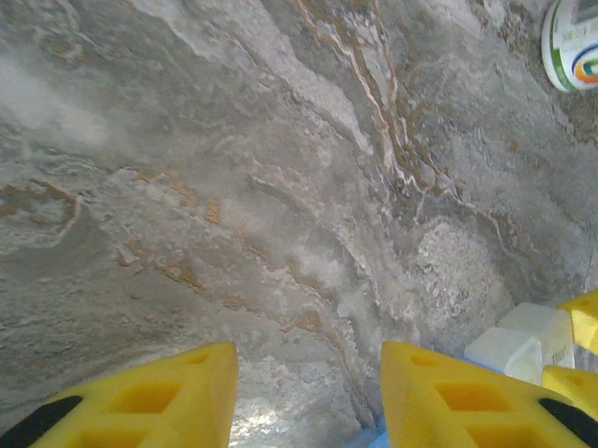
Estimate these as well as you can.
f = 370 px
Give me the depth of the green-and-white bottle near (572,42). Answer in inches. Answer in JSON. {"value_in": 7.0}
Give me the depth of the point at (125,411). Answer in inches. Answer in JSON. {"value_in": 2.6}
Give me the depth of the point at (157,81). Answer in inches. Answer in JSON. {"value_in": 3.8}
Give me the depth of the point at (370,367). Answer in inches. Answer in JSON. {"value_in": 5.7}
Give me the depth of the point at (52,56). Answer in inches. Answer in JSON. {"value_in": 3.3}
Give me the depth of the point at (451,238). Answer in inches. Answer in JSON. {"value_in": 6.5}
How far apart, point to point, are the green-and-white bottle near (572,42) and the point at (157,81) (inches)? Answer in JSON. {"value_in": 7.7}
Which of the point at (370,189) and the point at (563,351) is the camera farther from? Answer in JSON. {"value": "point at (563,351)"}
